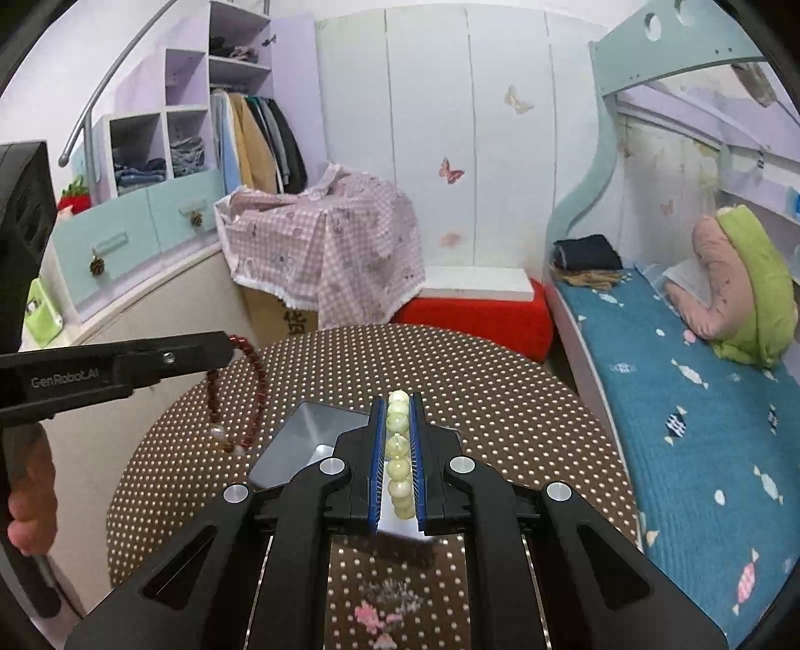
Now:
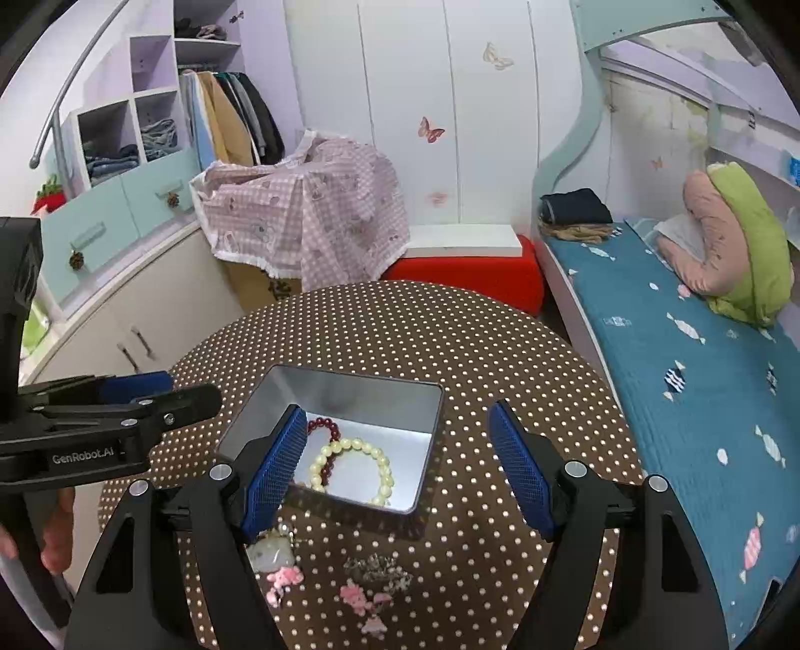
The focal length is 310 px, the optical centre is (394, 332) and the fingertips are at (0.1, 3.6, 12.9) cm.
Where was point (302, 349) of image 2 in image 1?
[314, 387]
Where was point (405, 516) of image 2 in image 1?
[419, 545]
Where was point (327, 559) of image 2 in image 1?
[343, 582]
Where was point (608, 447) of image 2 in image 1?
[606, 490]
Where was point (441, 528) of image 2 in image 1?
[451, 558]
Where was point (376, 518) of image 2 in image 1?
[391, 546]
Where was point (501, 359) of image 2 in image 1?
[511, 406]
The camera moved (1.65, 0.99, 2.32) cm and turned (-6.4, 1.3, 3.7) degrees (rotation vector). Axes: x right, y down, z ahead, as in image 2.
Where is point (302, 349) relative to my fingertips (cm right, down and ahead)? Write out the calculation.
Match in image 1: (314, 387)
Lens distortion: too large to triangulate
Depth by eye ≈ 36.7 cm
Right of the camera ≈ -11.3 cm
Down from the camera ≈ 2.0 cm
Offset = (right, down, depth) − fingertips = (-11.3, 2.0, 36.7) − (0.1, 3.6, 12.9) = (-11.4, -1.6, 23.8) cm
Is that point where the fingertips would close? no
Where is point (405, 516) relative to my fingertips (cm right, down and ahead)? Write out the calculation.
Match in image 1: (419, 545)
Lens distortion: too large to triangulate
Depth by eye ≈ 14.3 cm
Right of the camera ≈ 0.6 cm
Down from the camera ≈ 9.7 cm
Offset = (right, down, depth) − fingertips = (0.6, 9.7, 14.3) − (0.1, 3.6, 12.9) = (0.5, 6.1, 1.4) cm
Is that point where the fingertips would close? no
